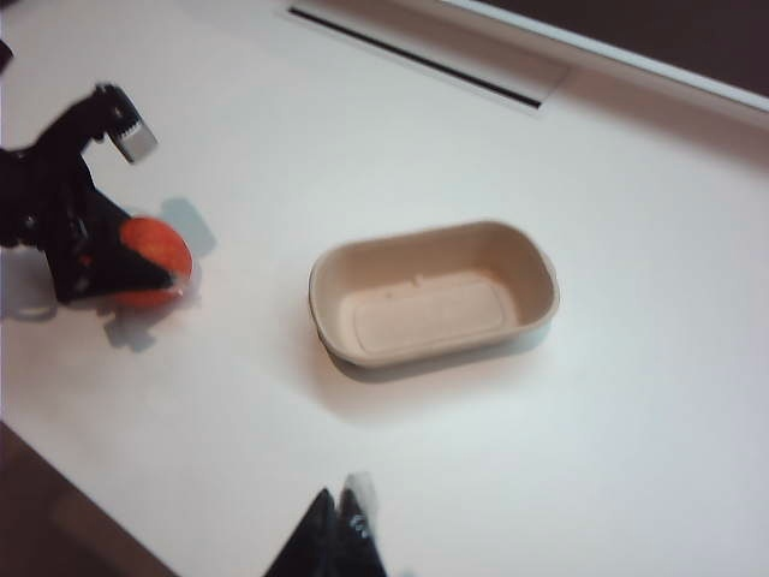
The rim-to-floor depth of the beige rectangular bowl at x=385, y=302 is 4.8 cm.
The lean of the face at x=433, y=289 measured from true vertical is 88 degrees.
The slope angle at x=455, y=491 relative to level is 0 degrees.
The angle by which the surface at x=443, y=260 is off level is 75 degrees.
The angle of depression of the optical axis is 55 degrees.
